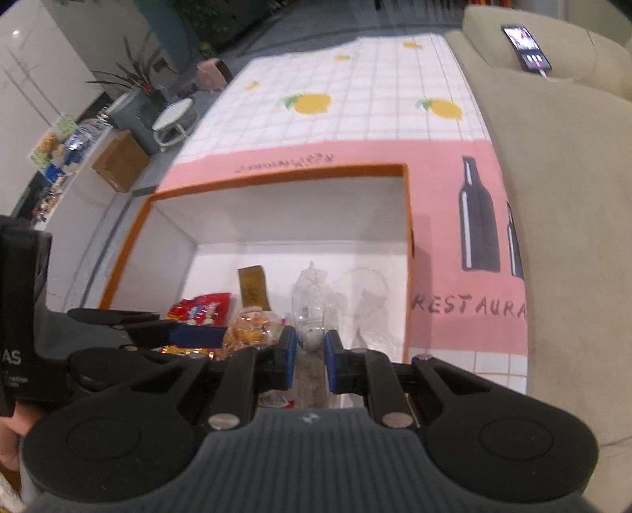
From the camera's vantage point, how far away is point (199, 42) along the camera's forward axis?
2.137 meters

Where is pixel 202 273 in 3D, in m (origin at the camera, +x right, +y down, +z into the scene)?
(-0.145, 0.008, 0.377)

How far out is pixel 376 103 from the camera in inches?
17.82

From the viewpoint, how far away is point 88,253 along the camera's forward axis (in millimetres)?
1287

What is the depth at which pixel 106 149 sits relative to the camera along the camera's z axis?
1317mm

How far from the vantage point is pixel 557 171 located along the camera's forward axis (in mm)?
293

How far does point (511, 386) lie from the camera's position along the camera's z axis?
0.213 metres

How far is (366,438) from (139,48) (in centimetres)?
266.2

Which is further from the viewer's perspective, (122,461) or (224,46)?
(224,46)

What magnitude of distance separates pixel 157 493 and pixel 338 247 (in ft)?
1.017

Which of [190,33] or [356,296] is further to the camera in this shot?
[190,33]

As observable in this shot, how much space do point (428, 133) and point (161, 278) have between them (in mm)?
425

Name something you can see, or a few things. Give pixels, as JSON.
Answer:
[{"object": "clear packet", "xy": [310, 292]}]

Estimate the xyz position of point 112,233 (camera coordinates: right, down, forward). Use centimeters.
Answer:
(-102.6, -17.7, 127.2)

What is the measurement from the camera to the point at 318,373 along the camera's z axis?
0.131 metres

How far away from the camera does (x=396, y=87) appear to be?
1.531ft

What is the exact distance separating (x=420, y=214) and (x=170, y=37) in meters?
2.865

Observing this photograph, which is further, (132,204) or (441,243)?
(132,204)
